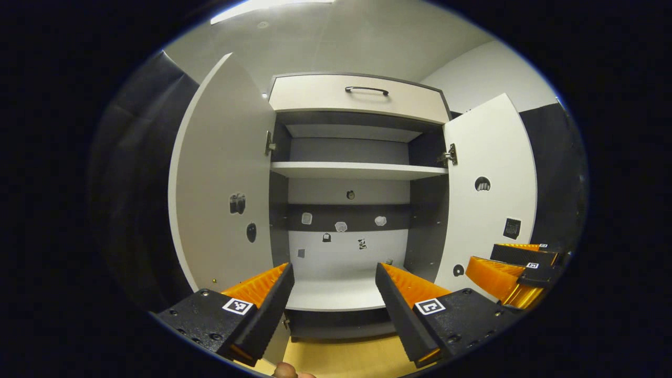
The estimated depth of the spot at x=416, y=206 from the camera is 607 mm.
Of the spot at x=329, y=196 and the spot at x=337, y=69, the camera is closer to the spot at x=329, y=196.
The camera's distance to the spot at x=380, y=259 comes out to 665 mm.
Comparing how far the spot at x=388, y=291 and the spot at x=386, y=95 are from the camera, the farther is the spot at x=386, y=95.
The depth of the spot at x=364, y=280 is 574 mm.
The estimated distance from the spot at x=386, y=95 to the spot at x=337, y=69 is 1404 mm.
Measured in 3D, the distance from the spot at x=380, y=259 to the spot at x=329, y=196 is 385 mm.
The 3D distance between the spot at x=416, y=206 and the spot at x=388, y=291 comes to 578 mm.
